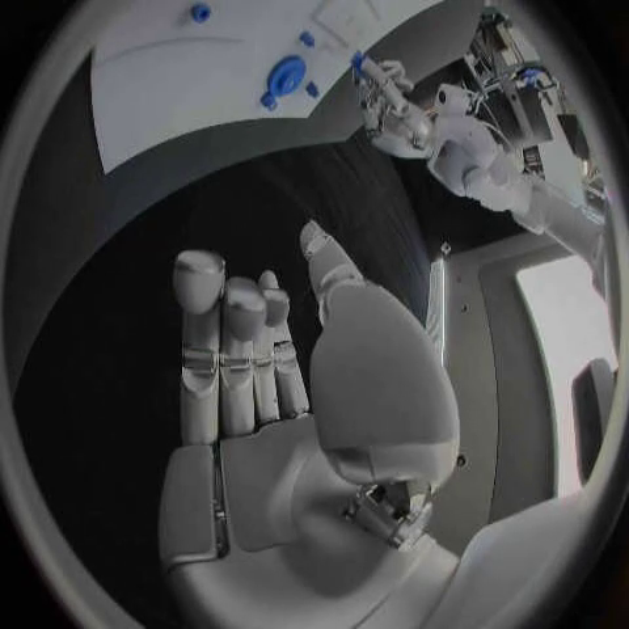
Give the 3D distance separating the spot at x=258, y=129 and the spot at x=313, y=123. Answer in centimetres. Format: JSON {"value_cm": 19}
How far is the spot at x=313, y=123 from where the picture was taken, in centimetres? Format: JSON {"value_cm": 37}
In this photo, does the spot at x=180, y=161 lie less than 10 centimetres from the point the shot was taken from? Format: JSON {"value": false}
